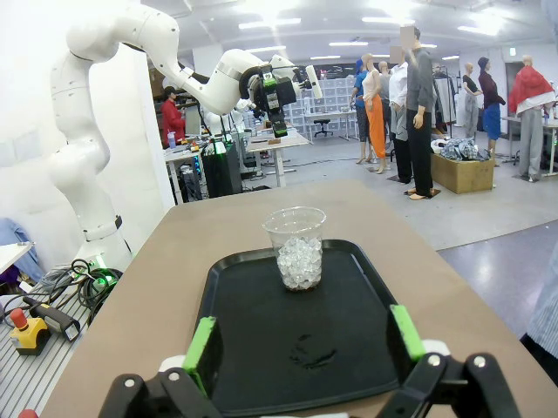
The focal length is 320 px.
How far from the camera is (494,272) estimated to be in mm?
1774

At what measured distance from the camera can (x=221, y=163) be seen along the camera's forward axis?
117.52 inches

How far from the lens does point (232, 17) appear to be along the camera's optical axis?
4.242m

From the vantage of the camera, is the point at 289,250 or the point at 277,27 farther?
the point at 277,27

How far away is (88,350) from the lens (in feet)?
1.229

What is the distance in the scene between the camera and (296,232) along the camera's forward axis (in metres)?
0.408

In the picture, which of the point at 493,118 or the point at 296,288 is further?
the point at 493,118

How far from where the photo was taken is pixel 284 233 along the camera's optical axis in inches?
16.14

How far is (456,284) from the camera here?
37.9cm

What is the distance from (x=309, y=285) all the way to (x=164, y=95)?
18.582ft

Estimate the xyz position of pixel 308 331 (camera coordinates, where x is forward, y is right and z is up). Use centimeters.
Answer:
(36.4, 4.2, -13.4)

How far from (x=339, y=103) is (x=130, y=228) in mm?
4696

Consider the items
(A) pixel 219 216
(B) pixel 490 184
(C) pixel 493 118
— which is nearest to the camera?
(A) pixel 219 216

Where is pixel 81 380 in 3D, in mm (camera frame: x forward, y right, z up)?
(318, -245, -206)

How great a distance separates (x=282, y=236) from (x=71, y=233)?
2146 millimetres

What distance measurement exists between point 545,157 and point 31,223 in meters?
5.737

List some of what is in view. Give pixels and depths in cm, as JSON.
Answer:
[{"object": "tray", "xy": [349, 348], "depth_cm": 32.3}, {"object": "iced cup", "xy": [298, 249], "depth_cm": 42.1}]

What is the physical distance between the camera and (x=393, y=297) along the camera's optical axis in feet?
1.229
